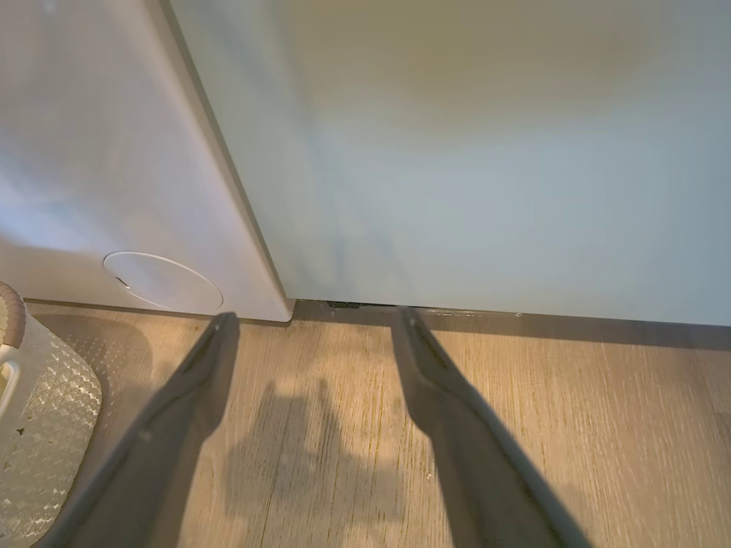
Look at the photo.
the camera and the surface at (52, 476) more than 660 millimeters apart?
no
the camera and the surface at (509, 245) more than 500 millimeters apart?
no
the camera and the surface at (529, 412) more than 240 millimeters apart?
yes
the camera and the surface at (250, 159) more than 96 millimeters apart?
yes
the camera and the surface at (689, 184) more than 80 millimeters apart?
yes
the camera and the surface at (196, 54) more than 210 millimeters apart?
no
